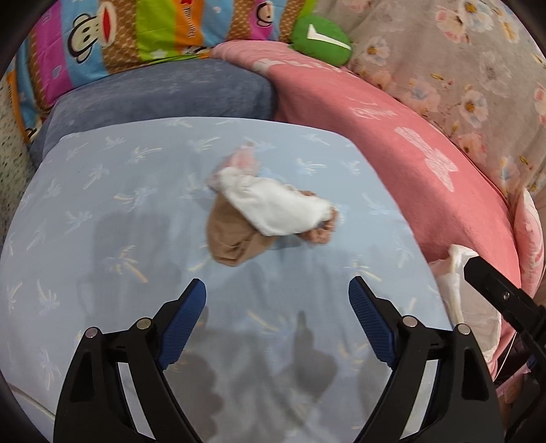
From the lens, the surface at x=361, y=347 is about 171 millimetres away.
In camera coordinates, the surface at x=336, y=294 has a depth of 203 millimetres.
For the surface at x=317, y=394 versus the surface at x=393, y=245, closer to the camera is the surface at x=317, y=394.
